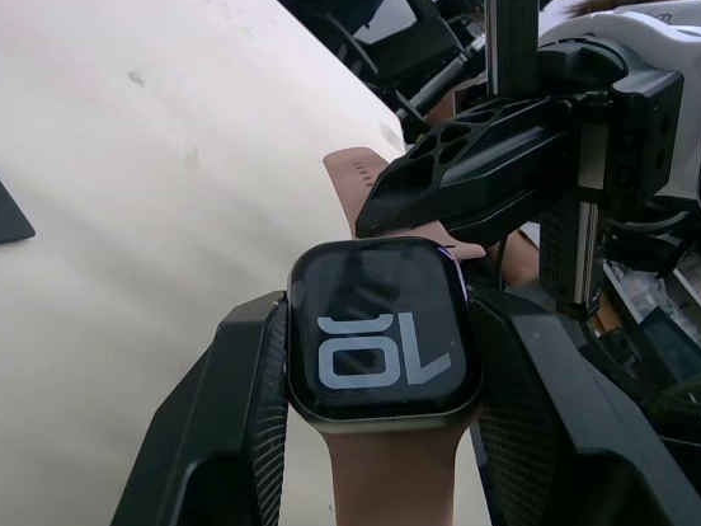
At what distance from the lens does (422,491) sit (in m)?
0.091

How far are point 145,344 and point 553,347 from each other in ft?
0.453

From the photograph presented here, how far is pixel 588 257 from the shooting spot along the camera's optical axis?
154mm

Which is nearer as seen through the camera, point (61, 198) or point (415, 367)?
point (415, 367)

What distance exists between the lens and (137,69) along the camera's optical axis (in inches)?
10.66

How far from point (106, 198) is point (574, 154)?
16.8 cm

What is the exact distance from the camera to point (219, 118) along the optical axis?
30.3 centimetres

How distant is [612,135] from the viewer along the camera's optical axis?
0.431 ft

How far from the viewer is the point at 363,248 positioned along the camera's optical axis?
104 mm

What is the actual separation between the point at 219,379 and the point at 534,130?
101 mm

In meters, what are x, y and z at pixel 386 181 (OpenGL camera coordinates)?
(0.008, 0.018, -0.112)

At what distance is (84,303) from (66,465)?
0.174 ft

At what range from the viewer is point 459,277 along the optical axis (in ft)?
0.327

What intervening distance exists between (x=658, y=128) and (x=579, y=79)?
24 millimetres

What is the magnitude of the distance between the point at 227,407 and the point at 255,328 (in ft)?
0.063

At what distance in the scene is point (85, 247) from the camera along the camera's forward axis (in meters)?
0.173

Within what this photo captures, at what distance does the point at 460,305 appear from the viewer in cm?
9.5

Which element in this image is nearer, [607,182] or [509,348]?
[509,348]

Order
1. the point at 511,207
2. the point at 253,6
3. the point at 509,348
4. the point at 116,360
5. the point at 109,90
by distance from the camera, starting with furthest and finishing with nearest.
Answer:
1. the point at 253,6
2. the point at 109,90
3. the point at 116,360
4. the point at 511,207
5. the point at 509,348

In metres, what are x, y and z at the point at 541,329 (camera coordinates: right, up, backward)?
(0.029, -0.010, -0.076)

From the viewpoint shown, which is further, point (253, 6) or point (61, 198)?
point (253, 6)

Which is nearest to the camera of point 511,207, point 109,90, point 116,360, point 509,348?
point 509,348

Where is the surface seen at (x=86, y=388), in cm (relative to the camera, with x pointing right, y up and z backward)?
(-7.7, -3.7, -14.3)
